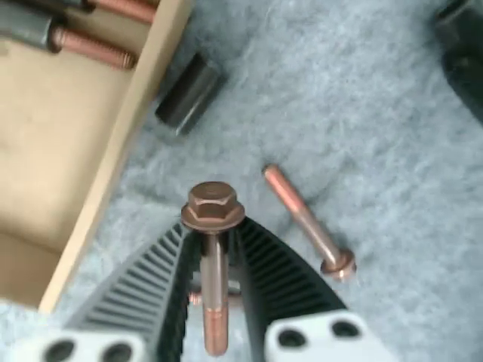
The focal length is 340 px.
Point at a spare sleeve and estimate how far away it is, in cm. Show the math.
Pixel: (188, 95)
Edge pixels: (168, 126), (214, 62)
Apparent span = √((214 - 168)² + (126 - 62)²) = 79 px
True span ≈ 3.5 cm
Depth = focal length × true span / apparent span = 340 × 3.5 / 79 = 15.1 cm
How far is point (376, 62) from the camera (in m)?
0.16
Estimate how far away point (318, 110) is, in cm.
16.8
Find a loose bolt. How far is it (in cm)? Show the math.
Pixel: (302, 218)
Edge pixels: (264, 177), (349, 276)
Apparent span = √((349 - 264)² + (276 - 177)²) = 130 px
True span ≈ 7.3 cm
Depth = focal length × true span / apparent span = 340 × 7.3 / 130 = 19.1 cm
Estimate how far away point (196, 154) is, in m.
0.18
